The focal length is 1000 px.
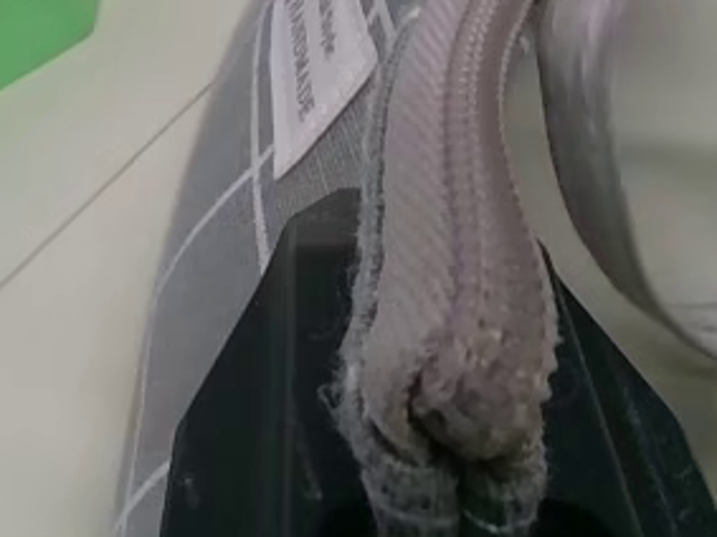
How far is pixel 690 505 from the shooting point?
0.212 feet

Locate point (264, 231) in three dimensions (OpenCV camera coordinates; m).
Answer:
(-0.012, -0.005, 0.125)

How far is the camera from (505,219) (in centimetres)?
6.9

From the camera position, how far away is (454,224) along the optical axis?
0.222ft

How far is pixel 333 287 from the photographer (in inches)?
2.87

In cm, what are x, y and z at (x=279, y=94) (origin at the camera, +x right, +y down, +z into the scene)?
(-1.1, -2.3, 13.2)

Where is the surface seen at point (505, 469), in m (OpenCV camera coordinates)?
(0.009, 0.012, 0.063)

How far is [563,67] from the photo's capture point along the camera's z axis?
0.096 m

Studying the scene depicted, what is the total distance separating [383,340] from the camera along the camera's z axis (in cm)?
6.3

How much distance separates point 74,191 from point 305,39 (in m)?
0.160

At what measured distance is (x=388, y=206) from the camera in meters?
0.071

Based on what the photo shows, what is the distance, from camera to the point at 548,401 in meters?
0.068

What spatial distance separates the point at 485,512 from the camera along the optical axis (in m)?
0.063

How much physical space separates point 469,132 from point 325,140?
0.049 m
